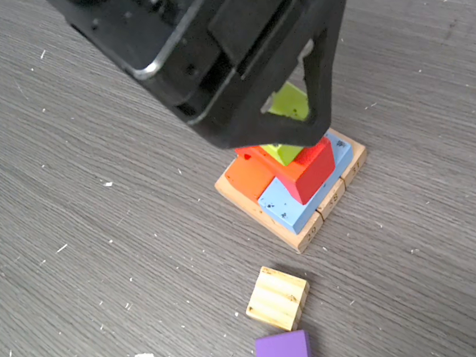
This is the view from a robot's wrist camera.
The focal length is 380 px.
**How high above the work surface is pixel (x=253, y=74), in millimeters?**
147 mm

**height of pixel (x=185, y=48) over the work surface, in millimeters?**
166 mm

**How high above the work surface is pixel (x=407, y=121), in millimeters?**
0 mm

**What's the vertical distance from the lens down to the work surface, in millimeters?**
232 mm

